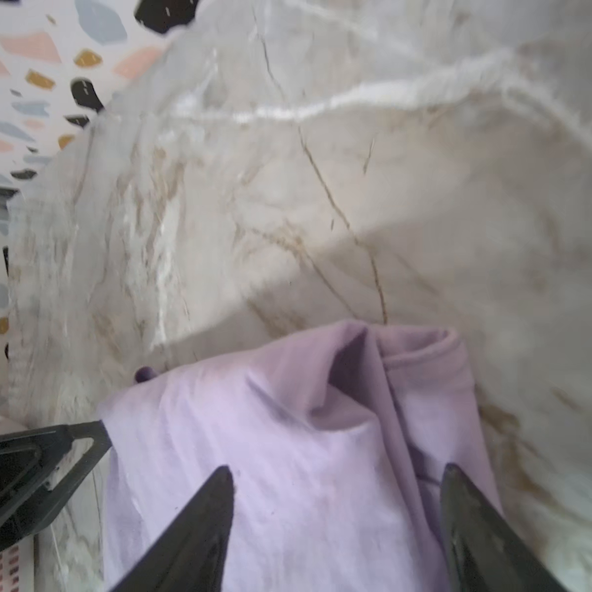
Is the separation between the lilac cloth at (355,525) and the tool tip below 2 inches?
yes
